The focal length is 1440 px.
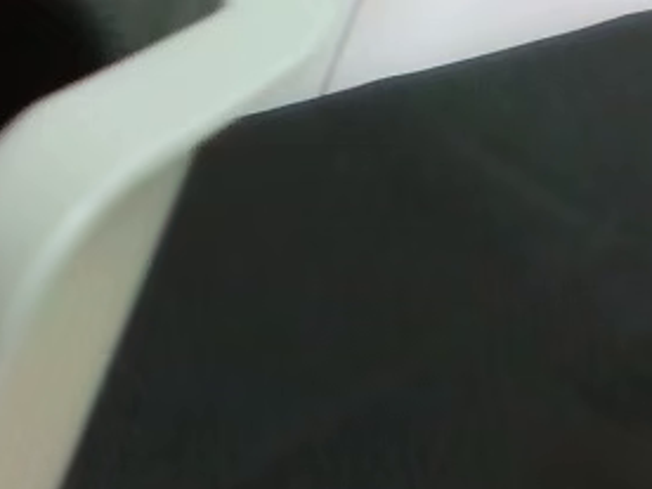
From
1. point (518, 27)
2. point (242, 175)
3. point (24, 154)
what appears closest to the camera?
point (24, 154)

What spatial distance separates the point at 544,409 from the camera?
44.3 cm

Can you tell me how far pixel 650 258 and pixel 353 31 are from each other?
152 mm

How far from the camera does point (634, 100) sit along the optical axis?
0.70 metres

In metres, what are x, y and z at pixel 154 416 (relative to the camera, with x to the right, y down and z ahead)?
(-0.045, 0.046, 0.379)

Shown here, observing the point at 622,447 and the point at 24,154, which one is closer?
the point at 24,154

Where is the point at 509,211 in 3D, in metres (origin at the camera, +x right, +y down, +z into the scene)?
(0.070, -0.013, 0.550)

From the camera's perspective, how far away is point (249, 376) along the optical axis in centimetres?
40.8

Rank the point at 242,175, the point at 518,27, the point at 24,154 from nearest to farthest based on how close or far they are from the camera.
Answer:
1. the point at 24,154
2. the point at 242,175
3. the point at 518,27

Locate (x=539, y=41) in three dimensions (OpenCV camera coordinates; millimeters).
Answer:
(106, -101, 722)

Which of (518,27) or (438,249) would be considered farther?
(518,27)

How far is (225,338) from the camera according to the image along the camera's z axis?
0.42m

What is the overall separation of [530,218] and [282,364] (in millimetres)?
167

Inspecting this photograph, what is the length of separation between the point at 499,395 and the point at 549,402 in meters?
0.02

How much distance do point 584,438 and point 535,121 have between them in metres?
0.23

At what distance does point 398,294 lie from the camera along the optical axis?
47.1 cm

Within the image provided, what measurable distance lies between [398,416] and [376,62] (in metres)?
0.24

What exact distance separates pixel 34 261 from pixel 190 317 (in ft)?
1.06

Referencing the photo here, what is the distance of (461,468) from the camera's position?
404mm

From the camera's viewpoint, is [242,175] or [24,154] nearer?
[24,154]

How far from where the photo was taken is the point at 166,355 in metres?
0.40

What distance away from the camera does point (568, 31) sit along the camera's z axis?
2.481 feet

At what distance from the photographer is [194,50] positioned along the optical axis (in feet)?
0.41
